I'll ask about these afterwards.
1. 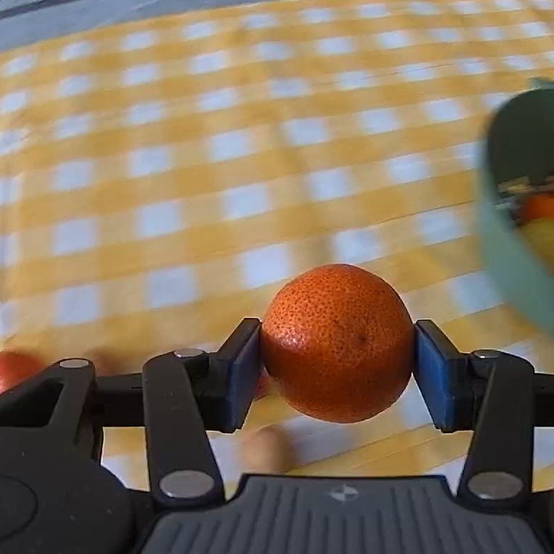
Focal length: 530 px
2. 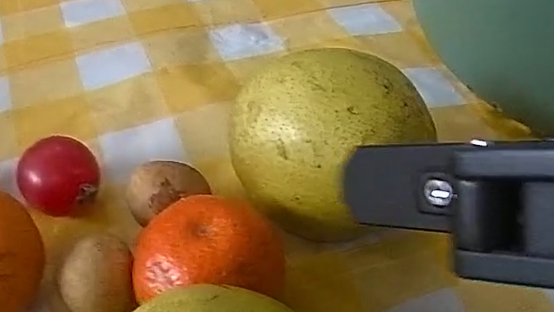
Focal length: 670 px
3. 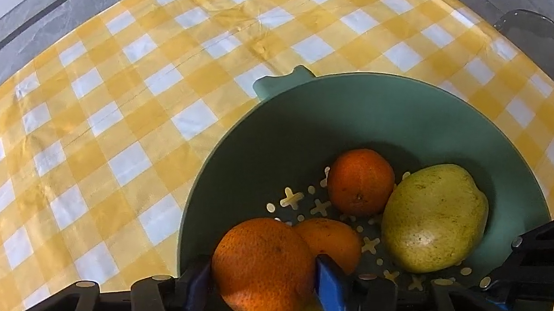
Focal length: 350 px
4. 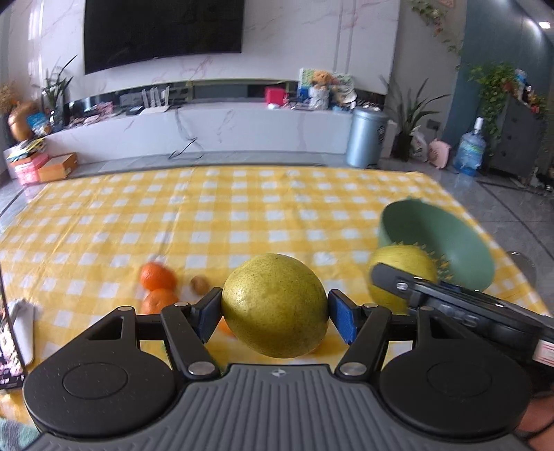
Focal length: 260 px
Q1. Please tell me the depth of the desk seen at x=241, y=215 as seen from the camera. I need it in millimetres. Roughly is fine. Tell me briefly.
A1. Roughly 458 mm.

